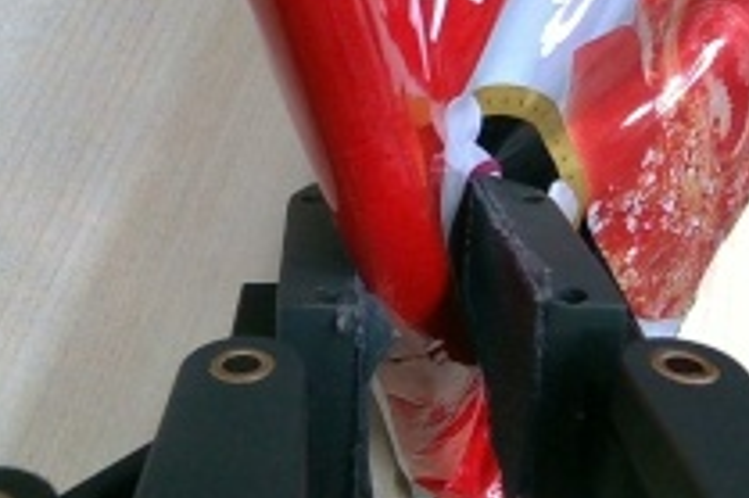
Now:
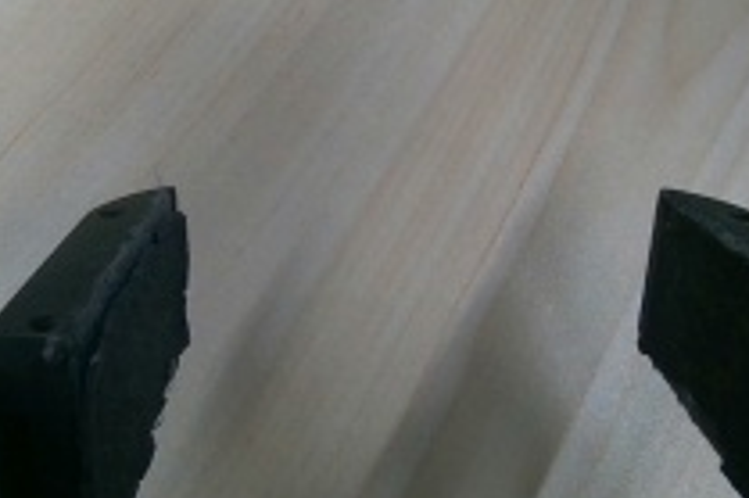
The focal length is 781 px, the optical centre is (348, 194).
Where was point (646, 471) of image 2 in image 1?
out of view
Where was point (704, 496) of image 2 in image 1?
out of view
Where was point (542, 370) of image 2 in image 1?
out of view
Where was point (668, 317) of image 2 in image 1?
on the gripper
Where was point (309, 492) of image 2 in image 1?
out of view
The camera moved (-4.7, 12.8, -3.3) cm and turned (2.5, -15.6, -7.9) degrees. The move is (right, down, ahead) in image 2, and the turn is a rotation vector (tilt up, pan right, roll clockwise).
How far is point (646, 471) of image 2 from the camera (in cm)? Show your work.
Same point in image 1: out of view, so can't triangulate
Depth by eye ≈ 12.5 cm
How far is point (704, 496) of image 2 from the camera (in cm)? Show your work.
Same point in image 1: out of view, so can't triangulate
Depth by eye ≈ 12.4 cm
